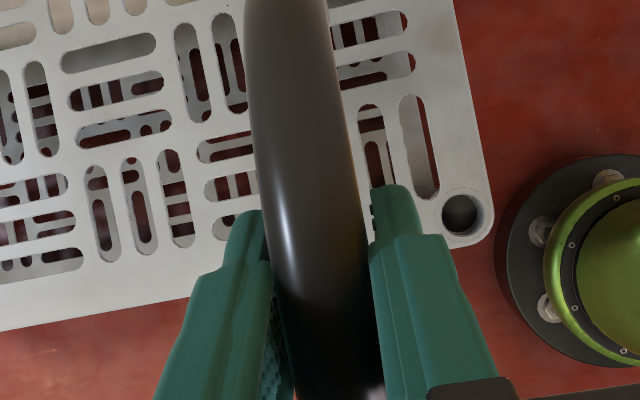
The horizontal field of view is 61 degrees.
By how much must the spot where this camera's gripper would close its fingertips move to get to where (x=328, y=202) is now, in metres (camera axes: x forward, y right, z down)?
(-0.038, -0.001, -0.011)

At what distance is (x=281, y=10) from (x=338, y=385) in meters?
0.09

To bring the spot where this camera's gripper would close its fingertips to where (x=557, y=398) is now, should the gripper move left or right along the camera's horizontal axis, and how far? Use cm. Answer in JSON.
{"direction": "right", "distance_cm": 2.5}

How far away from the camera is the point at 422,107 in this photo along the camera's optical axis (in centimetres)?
48.2

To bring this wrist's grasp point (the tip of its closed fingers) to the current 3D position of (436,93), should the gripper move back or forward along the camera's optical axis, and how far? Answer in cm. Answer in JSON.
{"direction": "forward", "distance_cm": 8.2}

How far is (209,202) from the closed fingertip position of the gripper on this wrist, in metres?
0.11

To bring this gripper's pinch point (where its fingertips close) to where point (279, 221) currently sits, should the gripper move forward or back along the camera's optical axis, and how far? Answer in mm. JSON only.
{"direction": "back", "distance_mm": 37}

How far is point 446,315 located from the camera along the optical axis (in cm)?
9.3

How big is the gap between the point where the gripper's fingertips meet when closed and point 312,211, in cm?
4.0

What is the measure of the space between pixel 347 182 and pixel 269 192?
1.7 centimetres

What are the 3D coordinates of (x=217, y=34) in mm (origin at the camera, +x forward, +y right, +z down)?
(466, -88, -142)

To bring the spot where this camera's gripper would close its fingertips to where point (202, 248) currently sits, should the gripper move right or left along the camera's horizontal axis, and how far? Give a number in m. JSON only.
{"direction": "left", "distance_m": 0.057}

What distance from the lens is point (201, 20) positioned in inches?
9.78

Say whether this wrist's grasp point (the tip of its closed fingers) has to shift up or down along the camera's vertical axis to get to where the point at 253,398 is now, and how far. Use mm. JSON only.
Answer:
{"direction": "down", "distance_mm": 21}

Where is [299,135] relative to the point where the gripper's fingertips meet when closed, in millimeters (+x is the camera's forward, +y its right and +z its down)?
(-36, -7, -25)

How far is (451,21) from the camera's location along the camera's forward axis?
0.23 metres

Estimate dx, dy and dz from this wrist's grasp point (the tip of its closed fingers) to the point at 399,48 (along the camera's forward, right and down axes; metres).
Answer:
(0.083, 0.032, -0.077)

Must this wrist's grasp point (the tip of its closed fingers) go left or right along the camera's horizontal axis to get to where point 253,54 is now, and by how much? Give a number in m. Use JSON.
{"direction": "left", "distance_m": 0.018}

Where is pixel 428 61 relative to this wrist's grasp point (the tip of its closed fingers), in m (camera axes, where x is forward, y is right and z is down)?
(0.082, 0.044, -0.072)

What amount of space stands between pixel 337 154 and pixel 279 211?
0.02 meters
